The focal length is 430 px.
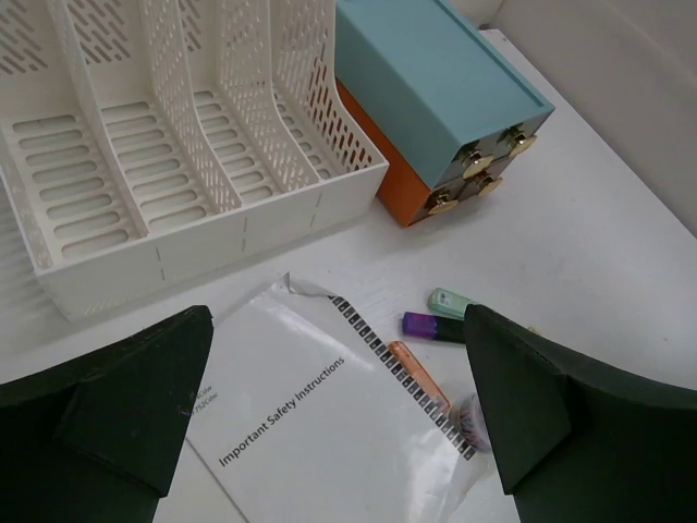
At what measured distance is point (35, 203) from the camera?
40.9 cm

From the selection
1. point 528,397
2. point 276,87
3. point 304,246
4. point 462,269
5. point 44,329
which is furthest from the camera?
point 276,87

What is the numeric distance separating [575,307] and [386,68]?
37.0cm

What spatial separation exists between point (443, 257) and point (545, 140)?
338mm

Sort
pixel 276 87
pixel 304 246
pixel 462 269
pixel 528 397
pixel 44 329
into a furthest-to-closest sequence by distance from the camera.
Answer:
1. pixel 276 87
2. pixel 462 269
3. pixel 304 246
4. pixel 44 329
5. pixel 528 397

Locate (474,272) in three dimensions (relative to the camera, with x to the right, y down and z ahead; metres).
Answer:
(0.149, 0.006, 0.519)

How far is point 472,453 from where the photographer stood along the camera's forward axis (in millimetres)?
396

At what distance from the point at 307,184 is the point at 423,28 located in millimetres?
230

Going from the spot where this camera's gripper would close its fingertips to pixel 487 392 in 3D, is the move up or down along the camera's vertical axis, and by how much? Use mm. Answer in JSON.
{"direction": "down", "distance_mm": 21}

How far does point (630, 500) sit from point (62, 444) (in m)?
0.095

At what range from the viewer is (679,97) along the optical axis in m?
0.647

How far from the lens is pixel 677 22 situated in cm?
62.0

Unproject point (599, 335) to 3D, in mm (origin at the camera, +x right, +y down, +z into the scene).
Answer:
(308, 84, 525)

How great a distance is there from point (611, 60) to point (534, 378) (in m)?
0.814

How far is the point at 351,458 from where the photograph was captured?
0.377m

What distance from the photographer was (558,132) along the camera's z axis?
2.357 feet

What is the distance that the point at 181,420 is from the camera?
0.125 m

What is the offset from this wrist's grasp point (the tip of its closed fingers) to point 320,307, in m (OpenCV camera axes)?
(-0.025, 0.024, 0.276)

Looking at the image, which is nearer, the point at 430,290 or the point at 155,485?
the point at 155,485

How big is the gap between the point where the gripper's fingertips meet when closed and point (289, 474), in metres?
0.266

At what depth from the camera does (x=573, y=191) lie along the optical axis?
651 mm

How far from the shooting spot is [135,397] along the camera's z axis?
99 mm

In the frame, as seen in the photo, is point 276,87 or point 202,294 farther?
point 276,87

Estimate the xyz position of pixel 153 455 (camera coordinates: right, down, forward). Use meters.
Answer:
(-0.050, 0.048, 0.107)

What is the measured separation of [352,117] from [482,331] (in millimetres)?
385

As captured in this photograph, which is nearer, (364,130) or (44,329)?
(44,329)

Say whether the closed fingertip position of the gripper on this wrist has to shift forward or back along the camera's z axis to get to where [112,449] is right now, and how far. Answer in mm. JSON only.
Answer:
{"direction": "back", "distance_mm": 60}
